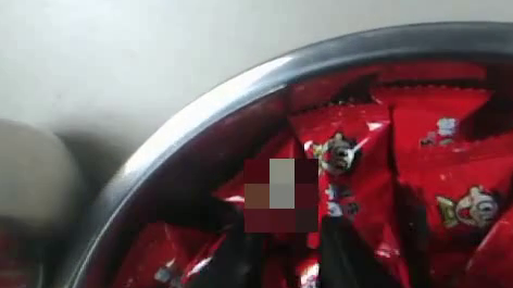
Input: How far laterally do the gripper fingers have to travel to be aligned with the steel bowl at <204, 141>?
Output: Looks like 2.3 centimetres to the left.
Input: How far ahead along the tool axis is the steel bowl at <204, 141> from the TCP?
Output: 2.9 centimetres from the fingertips.
